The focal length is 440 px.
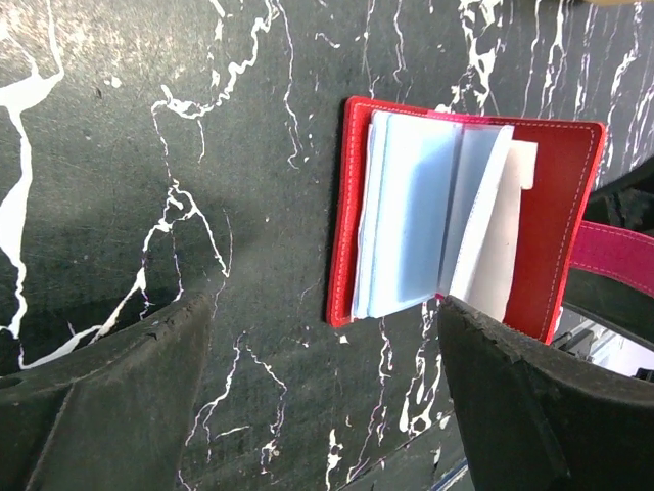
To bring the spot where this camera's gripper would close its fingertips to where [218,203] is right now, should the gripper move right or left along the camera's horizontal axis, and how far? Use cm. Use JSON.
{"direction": "left", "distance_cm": 3.7}

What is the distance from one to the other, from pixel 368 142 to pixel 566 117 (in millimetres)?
241

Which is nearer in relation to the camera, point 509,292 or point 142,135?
point 142,135

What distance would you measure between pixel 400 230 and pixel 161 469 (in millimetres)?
139

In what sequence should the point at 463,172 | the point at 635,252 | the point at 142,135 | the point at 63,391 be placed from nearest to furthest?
the point at 63,391 → the point at 142,135 → the point at 635,252 → the point at 463,172

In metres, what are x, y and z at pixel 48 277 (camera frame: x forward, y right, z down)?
(0.126, -0.080, 0.009)

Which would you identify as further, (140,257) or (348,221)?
(348,221)

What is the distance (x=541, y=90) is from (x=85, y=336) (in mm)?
314

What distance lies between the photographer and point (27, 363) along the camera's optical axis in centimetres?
12.7

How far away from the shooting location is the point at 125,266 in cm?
14.0

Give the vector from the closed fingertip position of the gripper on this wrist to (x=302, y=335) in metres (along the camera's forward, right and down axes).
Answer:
(0.053, -0.009, 0.022)

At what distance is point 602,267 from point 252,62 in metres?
0.166

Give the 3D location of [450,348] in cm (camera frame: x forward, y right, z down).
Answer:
(13.4, 3.8, 3.1)

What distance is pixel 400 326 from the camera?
0.838ft

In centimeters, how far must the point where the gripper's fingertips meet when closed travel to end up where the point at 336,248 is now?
5.3

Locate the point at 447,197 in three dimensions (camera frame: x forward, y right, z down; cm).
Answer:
(21.6, 5.9, -2.3)

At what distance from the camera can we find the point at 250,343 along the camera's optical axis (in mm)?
182

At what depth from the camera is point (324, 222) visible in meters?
0.195

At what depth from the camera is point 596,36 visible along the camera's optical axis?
0.352 metres

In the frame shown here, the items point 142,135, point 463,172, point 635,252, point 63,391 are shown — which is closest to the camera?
point 63,391

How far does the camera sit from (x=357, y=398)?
243 millimetres

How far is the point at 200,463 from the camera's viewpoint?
0.586 feet

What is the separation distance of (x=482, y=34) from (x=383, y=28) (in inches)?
3.31

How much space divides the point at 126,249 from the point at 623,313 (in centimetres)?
21.7

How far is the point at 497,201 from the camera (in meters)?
0.192

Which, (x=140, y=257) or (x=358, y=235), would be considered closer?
(x=140, y=257)

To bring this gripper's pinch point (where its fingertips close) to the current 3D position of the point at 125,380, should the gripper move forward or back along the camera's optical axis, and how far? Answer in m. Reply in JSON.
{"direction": "back", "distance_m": 0.061}
